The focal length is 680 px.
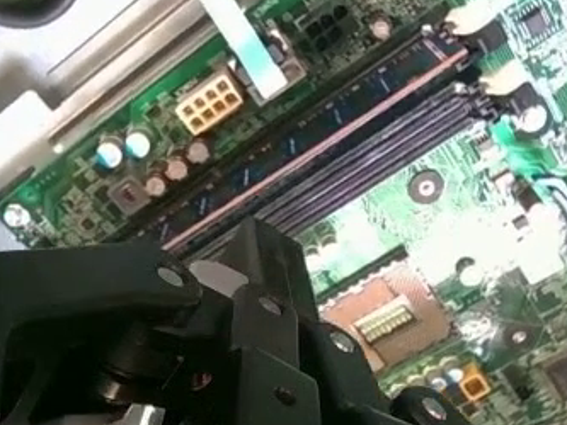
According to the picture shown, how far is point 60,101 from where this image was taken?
0.22m

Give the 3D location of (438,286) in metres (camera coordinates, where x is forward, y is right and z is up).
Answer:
(0.247, 0.056, -0.027)

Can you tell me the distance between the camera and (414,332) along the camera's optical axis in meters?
0.25

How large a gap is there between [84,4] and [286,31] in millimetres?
64

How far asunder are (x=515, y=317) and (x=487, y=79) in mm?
98

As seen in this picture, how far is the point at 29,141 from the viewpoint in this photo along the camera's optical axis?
22.3cm

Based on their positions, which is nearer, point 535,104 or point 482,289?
point 535,104

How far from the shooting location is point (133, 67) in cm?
21.7

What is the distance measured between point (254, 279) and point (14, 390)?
5.6 centimetres

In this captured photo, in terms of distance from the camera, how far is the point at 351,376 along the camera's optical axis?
11.3 centimetres

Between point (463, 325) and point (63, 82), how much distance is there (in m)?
0.17

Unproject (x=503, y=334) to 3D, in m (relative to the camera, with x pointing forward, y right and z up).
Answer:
(0.257, 0.083, -0.046)

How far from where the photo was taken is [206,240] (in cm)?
22.9

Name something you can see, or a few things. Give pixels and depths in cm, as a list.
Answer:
- ram (327, 131): 18.6 cm

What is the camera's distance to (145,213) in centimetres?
22.2

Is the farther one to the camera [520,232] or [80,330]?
[520,232]

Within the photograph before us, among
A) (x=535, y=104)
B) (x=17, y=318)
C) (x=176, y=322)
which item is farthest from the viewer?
(x=535, y=104)

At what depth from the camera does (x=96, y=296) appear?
3.75 inches
